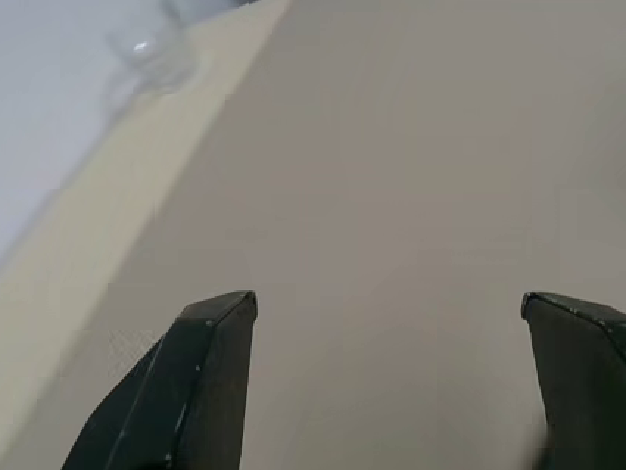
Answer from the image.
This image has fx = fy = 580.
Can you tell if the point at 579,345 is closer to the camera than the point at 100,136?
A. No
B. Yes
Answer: B
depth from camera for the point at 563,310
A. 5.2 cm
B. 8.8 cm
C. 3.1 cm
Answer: B
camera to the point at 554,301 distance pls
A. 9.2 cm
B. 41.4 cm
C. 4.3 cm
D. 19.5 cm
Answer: A
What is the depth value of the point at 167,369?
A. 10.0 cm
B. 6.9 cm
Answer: B
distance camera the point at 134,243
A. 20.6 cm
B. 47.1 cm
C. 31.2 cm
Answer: B
